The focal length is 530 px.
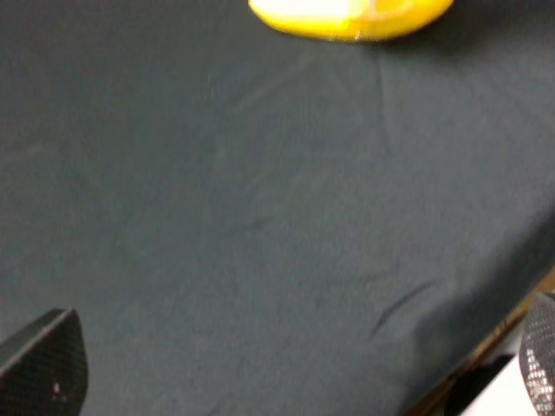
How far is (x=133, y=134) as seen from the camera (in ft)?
1.369

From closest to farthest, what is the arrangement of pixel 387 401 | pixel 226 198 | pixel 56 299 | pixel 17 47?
pixel 387 401 < pixel 56 299 < pixel 226 198 < pixel 17 47

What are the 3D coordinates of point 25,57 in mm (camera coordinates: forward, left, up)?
(451, 212, 125)

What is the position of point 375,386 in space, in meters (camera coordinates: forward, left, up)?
(0.332, -0.062, -0.113)

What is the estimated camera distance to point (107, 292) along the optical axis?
36.1cm

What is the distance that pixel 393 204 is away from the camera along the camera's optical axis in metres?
0.391

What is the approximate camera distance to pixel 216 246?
376 mm

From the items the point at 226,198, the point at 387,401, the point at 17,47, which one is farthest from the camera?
the point at 17,47

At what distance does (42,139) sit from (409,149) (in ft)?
0.938

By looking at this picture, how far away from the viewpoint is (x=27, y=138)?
0.415 m

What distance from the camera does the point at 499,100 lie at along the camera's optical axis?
0.434m

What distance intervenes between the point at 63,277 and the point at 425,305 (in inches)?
9.72

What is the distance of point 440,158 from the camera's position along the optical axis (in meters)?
0.409

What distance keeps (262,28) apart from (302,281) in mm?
233

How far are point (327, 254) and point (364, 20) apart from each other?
0.647 feet

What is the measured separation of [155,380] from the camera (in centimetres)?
33.5

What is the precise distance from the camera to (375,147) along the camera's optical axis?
0.413 meters

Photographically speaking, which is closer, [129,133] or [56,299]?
[56,299]

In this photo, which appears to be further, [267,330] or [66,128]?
[66,128]

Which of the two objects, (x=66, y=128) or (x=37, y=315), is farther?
(x=66, y=128)

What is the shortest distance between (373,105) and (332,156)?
0.060 meters

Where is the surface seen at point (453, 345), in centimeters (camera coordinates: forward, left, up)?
(34.6, -11.5, -9.1)

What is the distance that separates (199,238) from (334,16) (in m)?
0.212
